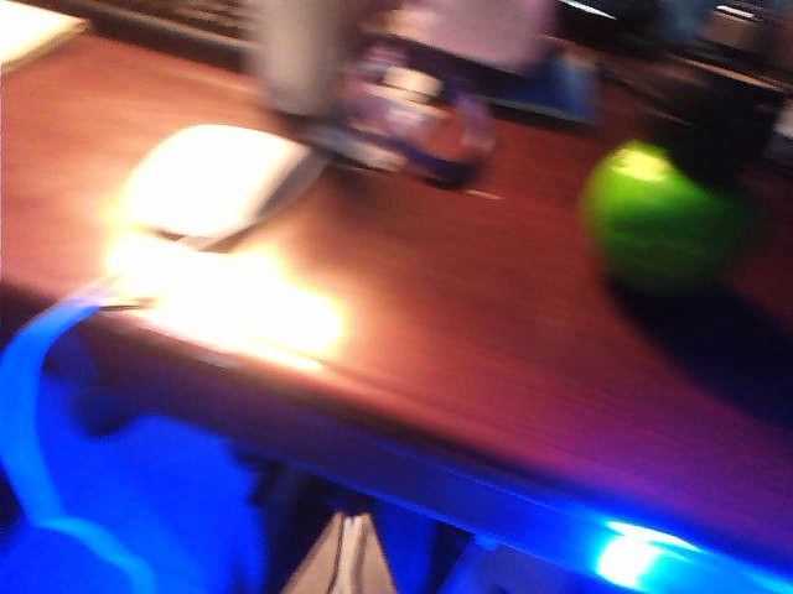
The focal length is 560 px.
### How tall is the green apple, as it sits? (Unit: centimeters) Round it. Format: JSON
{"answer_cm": 7}

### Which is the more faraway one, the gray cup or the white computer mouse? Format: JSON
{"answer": "gray cup"}

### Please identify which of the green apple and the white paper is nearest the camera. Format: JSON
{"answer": "green apple"}

